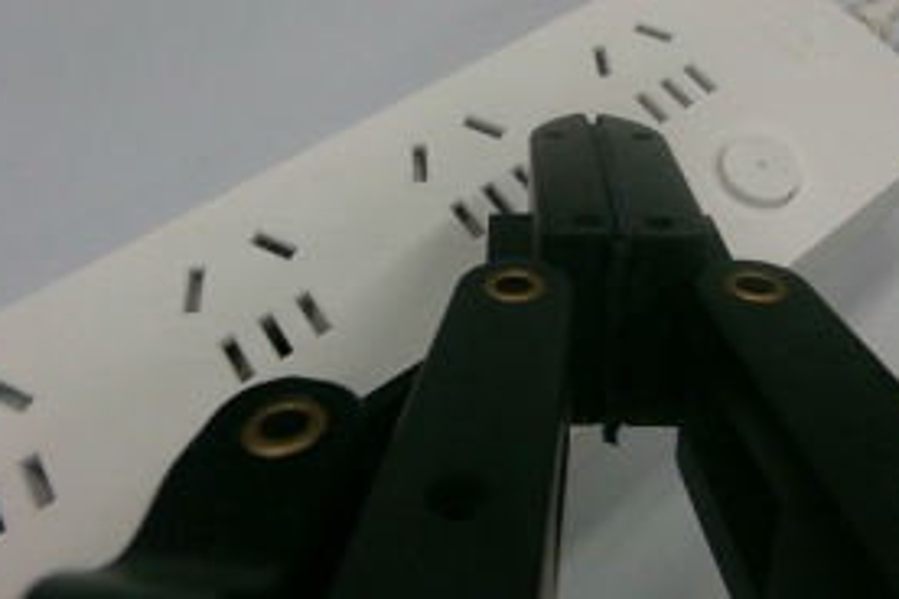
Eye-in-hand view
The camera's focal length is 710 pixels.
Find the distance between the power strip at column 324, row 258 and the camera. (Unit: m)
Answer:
approx. 0.11 m
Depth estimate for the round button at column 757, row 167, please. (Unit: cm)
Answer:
approx. 13 cm
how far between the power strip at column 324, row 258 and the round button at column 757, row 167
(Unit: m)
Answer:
approx. 0.08 m
